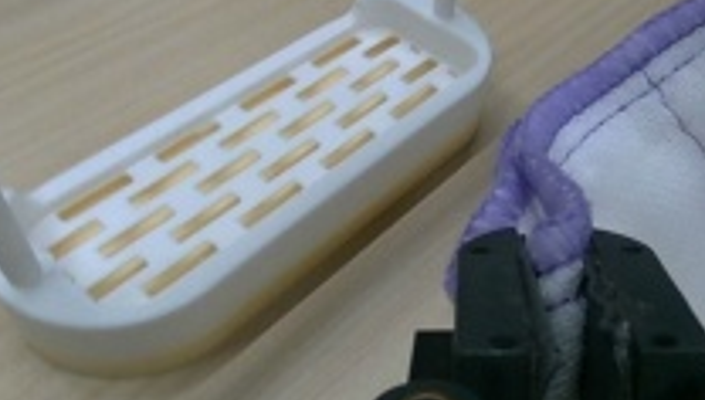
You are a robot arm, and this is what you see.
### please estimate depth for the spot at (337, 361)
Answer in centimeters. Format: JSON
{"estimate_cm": 19.9}

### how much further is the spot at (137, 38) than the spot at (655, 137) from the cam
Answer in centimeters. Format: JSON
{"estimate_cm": 16.8}

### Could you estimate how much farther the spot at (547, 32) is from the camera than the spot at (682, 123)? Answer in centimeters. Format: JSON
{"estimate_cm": 17.7}

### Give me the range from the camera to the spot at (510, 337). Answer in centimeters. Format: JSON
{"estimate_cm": 7.5}

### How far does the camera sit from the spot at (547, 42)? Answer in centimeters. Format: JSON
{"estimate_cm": 29.3}

